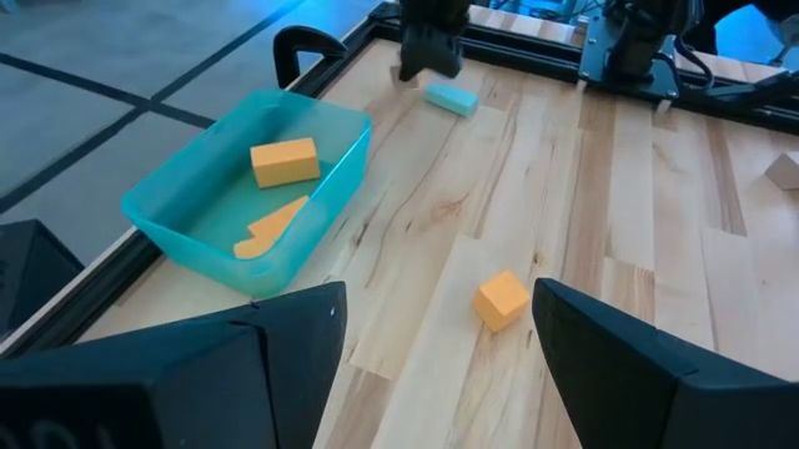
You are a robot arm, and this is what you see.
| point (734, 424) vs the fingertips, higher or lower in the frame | lower |
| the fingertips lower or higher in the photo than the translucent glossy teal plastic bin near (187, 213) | lower |
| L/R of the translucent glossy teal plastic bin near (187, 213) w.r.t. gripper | left |
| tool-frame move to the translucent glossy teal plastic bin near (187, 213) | left 19.9 cm, down 5.2 cm, forward 23.6 cm |
